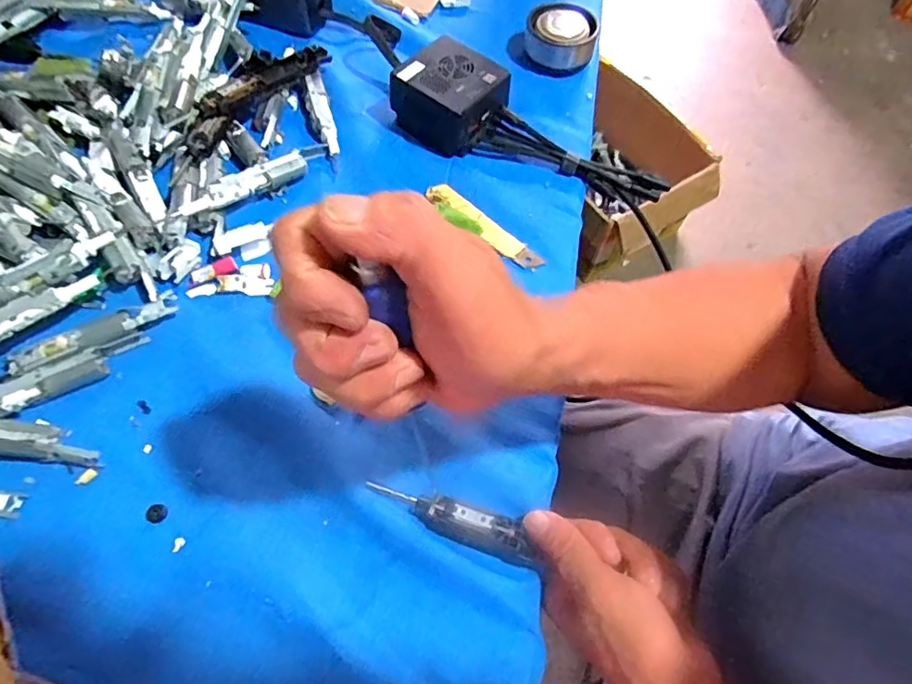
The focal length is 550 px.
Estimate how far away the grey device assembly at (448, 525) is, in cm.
32.6
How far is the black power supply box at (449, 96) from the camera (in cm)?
47.5
